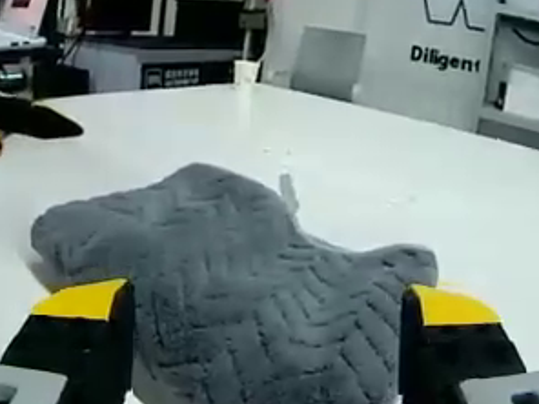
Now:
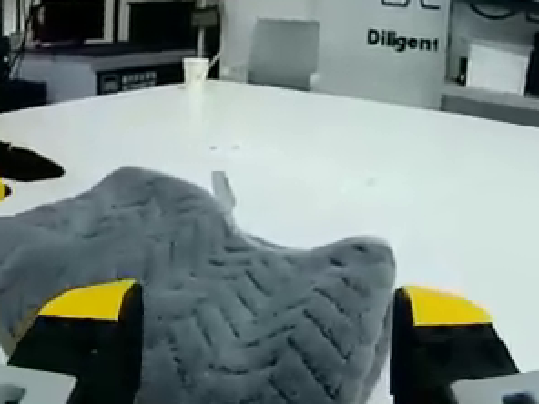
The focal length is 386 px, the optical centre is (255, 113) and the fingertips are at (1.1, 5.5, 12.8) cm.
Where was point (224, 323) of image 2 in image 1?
[297, 306]
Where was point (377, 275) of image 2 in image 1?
[425, 277]
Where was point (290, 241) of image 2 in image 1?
[346, 243]
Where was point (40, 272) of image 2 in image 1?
[122, 254]
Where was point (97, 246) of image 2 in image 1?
[175, 234]
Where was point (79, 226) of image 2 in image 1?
[154, 215]
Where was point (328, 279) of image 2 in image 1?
[384, 276]
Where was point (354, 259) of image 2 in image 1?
[404, 262]
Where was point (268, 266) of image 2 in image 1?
[328, 263]
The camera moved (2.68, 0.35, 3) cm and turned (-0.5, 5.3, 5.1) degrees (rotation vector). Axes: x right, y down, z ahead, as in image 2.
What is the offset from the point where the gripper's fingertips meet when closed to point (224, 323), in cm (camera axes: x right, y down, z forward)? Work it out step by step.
In image 1: (297, 306)
Lens distortion: too large to triangulate
Depth ≈ 14.8 cm
Right of the camera ≈ -1.3 cm
Down from the camera ≈ 9.0 cm
From the fingertips = (right, down, depth) − fingertips = (-1.3, 9.0, 14.8) − (1.1, 5.5, 12.8) = (-2.4, 3.5, 2.0) cm
Between the fingers? no
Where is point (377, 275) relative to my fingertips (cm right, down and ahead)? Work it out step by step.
In image 1: (425, 277)
Lens distortion: too large to triangulate
Depth ≈ 17.6 cm
Right of the camera ≈ 6.2 cm
Down from the camera ≈ 8.2 cm
From the fingertips = (right, down, depth) − fingertips = (6.2, 8.2, 17.6) − (1.1, 5.5, 12.8) = (5.1, 2.7, 4.8) cm
Between the fingers? no
